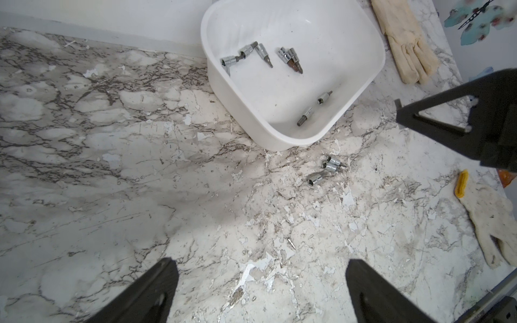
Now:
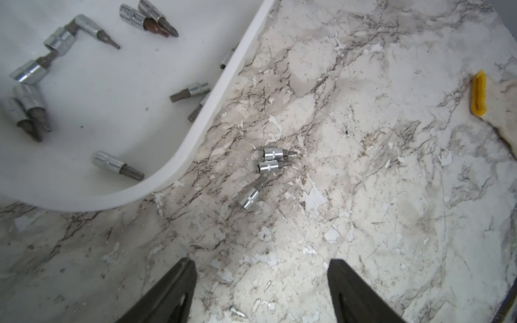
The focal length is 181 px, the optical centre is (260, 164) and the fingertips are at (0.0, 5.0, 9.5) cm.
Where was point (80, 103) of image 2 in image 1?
[245, 87]
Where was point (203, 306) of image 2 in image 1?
[274, 229]
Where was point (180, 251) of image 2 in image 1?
[270, 192]
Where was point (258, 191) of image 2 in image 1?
[321, 178]
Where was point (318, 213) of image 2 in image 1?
[348, 209]
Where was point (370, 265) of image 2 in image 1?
[371, 256]
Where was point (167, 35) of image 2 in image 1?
[296, 70]
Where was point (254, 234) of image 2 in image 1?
[310, 202]
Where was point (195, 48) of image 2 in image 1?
[307, 84]
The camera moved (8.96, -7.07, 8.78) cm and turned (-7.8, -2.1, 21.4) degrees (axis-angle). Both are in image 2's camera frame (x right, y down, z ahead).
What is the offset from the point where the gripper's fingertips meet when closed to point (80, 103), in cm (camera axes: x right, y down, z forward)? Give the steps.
Match in image 1: (245, 87)
Lens distortion: small
With the camera's turn undone = (245, 87) rotated by (7.8, 2.1, -21.4) degrees = (217, 68)
Disparity in x = 217 - 80 = 137 px
Pixels from centre = 217 - 260 = -43 px
Depth = (focal length × move right - pixels from centre × move ahead) / disparity = (181 × 8.96 - (-43) × 8.78) / 137 = (1621.76 - (-377.54)) / 137 = 1999.3 / 137 = 14.6 cm
Right of the camera ≈ -14.6 cm
Down from the camera ≈ -4.6 cm
From the fingertips = (right, down, depth) - fingertips = (-14.6, -4.6, 14.6) - (0.0, 5.0, 9.5) = (-14.6, -9.6, 5.1) cm
Between the fingers? no
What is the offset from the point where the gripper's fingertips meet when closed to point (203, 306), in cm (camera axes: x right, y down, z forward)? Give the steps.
Match in image 1: (274, 229)
Lens distortion: small
With the camera's turn undone = (274, 229) rotated by (7.8, 2.1, -21.4) degrees = (298, 193)
Disparity in y = 193 - 306 = -113 px
Pixels from centre = 193 - 164 = 29 px
Depth = (focal length × move down - pixels from centre × move ahead) / disparity = (181 × (-7.07) - 29 × 8.78) / (-113) = (-1279.67 - 254.62) / (-113) = -1534.29 / (-113) = 13.6 cm
Right of the camera ≈ -4.3 cm
Down from the camera ≈ 10.0 cm
From the fingertips = (right, down, depth) - fingertips = (-4.3, 10.0, 13.6) - (0.0, 5.0, 9.5) = (-4.3, 5.0, 4.1) cm
Between the fingers? no
